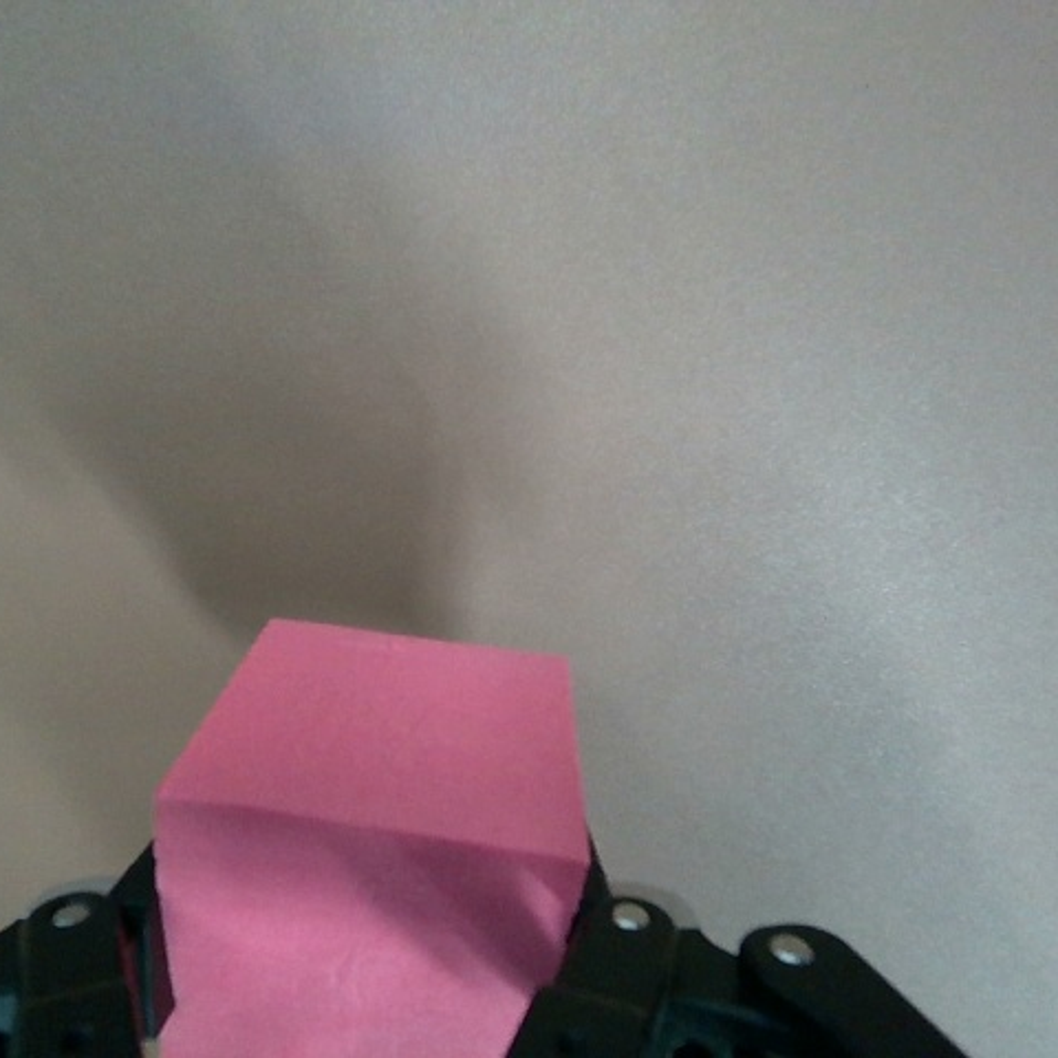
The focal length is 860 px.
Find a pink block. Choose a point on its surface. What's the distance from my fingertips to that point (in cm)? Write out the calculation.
Where the fingertips would meet: pixel (380, 861), depth ≈ 16.4 cm
Pink block: pixel (371, 843), depth ≈ 11.4 cm
Ahead = object depth - fingertip depth = 11.4 - 16.4 = -5.0 cm
Right of the fingertips ≈ 0.2 cm
Down from the fingertips ≈ -2.1 cm
Total distance = sqrt(ahead^2 + right^2 + down^2) = sqrt((-5.0)^2 + 0.2^2 + (-2.1)^2) = 5.4 cm
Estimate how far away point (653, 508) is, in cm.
21.3
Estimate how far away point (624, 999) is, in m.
0.091
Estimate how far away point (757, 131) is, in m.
0.181
